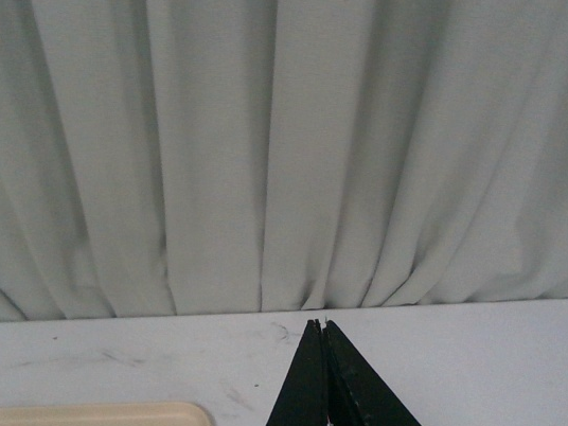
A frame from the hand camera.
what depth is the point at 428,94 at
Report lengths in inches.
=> 13.6 inches.
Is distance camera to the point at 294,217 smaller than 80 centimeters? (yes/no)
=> Yes.
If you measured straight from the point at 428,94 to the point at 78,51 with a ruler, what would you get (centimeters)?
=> 26.8 centimeters.
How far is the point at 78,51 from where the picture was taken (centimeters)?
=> 30.4 centimeters.
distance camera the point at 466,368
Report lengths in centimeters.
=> 43.8 centimeters.
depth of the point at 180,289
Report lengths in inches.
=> 18.1 inches.
